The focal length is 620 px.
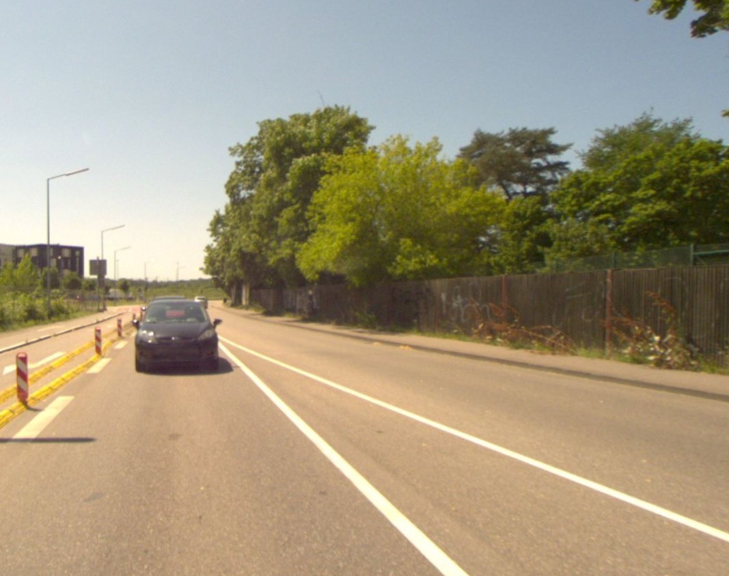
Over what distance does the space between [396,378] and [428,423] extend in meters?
4.60

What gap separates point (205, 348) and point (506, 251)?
5987cm

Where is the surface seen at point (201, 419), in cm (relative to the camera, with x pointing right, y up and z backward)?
(-214, -171, -782)

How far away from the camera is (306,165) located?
33191 mm

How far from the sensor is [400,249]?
88.4 ft

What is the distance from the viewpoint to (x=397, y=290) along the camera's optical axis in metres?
27.3

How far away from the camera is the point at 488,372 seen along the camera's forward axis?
1500cm

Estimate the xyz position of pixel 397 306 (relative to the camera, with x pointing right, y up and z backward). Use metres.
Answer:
(0.96, -0.77, -27.23)

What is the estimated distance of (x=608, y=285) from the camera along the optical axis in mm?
16872

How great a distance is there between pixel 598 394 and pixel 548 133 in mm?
71504

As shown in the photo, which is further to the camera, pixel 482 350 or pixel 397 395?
pixel 482 350

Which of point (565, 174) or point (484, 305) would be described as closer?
point (484, 305)

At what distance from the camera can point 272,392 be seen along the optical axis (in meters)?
10.0

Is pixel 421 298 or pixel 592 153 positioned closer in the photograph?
pixel 421 298

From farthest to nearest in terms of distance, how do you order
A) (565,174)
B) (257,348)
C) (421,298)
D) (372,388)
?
(565,174) → (421,298) → (257,348) → (372,388)

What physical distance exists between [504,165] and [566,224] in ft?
53.1

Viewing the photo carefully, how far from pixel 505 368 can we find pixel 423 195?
13.7m

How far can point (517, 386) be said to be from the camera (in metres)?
12.6

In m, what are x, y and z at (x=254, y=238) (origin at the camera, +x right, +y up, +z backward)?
(-6.61, 2.84, -35.85)

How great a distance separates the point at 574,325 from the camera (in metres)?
17.9

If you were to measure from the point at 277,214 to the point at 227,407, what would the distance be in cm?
2866

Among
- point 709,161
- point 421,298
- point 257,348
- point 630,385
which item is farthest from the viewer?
point 709,161

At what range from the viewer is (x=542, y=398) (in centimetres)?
1132
